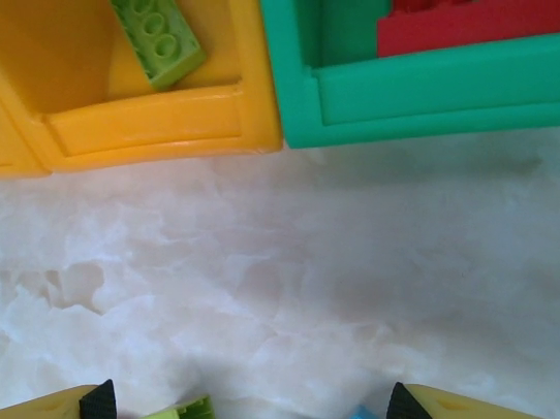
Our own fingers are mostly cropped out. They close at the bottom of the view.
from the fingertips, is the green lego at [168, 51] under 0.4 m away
yes

